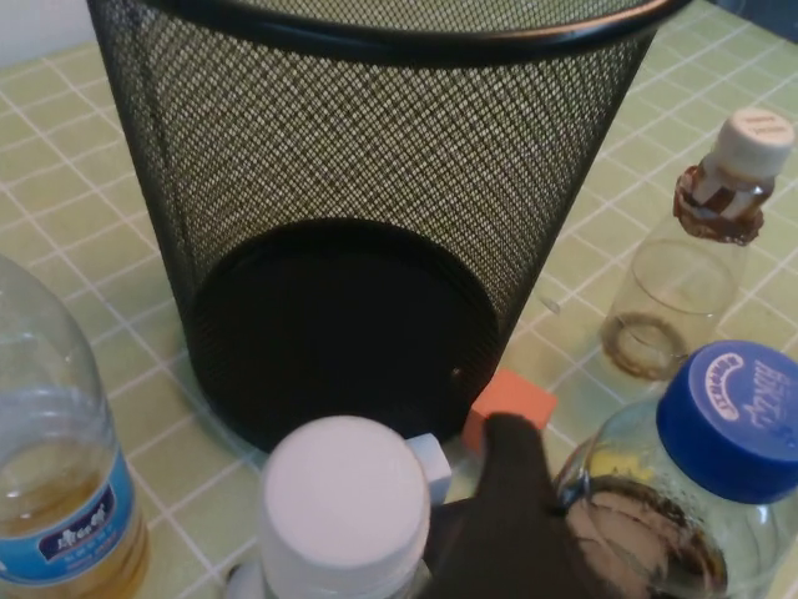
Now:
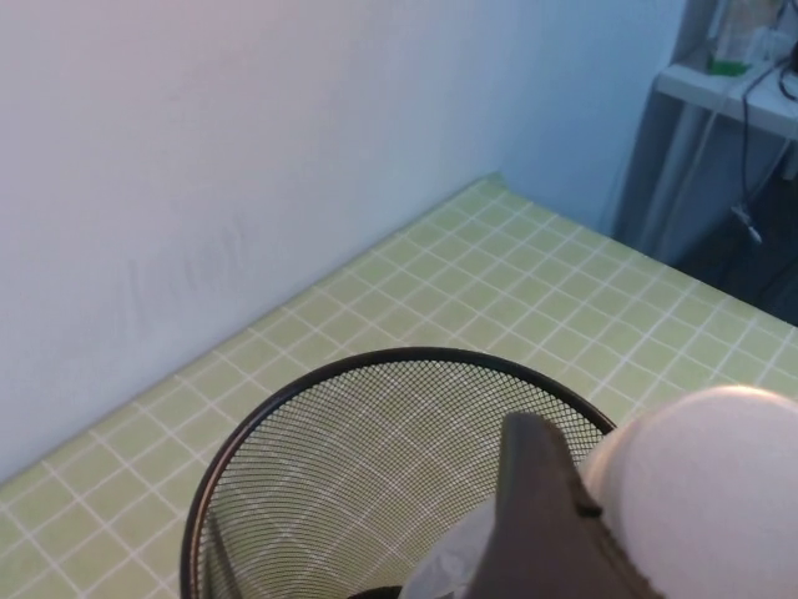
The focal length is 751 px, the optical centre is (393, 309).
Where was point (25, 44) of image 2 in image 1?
out of view
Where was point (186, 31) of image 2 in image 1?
out of view
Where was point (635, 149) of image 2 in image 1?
out of view
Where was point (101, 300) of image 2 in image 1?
out of view
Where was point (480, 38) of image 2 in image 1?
out of view
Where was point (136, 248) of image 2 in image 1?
out of view
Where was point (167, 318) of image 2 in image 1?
out of view
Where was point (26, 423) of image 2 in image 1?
out of view
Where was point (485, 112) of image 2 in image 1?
out of view
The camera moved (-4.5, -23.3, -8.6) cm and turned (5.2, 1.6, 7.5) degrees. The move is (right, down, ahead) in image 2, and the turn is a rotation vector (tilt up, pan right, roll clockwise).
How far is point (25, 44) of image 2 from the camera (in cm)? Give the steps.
Match in image 1: out of view, so can't triangulate
Depth by eye ≈ 48.7 cm
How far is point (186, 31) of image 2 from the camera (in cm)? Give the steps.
Match in image 1: out of view, so can't triangulate
Depth by eye ≈ 57.0 cm
